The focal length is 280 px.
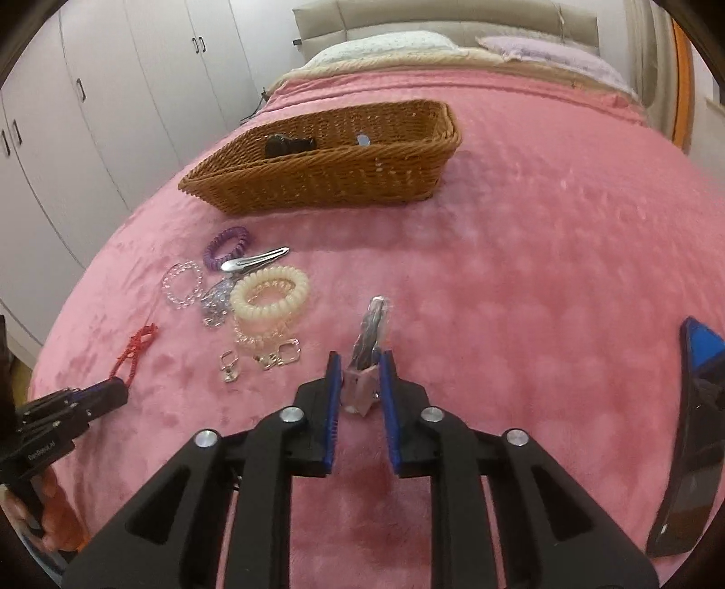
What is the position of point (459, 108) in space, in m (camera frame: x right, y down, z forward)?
(0.199, -0.378, 0.449)

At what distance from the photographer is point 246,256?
222 millimetres

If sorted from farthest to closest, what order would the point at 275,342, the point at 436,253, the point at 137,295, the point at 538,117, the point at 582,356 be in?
the point at 538,117, the point at 137,295, the point at 436,253, the point at 275,342, the point at 582,356

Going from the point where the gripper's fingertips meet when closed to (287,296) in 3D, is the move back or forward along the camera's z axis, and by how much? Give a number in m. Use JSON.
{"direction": "forward", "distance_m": 0.037}

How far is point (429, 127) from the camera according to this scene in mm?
283

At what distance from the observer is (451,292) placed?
0.160 metres

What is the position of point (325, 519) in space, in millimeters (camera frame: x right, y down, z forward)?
(-16, 99, 93)

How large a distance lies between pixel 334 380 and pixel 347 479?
0.051 meters

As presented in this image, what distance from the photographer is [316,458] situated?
0.065 meters

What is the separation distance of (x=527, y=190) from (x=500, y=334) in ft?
0.552

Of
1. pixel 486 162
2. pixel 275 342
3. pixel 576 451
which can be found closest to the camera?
pixel 576 451

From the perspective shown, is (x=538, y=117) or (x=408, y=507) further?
(x=538, y=117)

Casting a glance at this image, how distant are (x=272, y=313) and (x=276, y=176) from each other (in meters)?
0.126

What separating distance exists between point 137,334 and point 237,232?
0.135m

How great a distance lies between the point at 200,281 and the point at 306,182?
12.6 cm

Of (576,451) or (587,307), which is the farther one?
(587,307)

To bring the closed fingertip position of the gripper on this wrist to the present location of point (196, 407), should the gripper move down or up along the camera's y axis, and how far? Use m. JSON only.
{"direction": "down", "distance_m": 0.032}

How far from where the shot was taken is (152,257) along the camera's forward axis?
0.271 meters

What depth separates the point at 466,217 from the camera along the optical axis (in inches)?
8.05

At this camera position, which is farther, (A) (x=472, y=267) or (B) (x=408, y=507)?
(A) (x=472, y=267)

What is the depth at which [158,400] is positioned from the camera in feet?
0.473

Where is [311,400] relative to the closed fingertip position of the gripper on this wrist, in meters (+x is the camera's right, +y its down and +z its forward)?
(-0.017, -0.002, -0.043)

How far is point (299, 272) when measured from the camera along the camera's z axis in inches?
7.31

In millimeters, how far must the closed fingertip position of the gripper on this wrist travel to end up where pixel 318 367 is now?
29

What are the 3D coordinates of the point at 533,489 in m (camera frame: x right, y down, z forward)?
(0.041, 0.047, 0.045)

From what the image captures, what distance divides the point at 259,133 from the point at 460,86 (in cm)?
71.1

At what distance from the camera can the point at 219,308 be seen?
188 millimetres
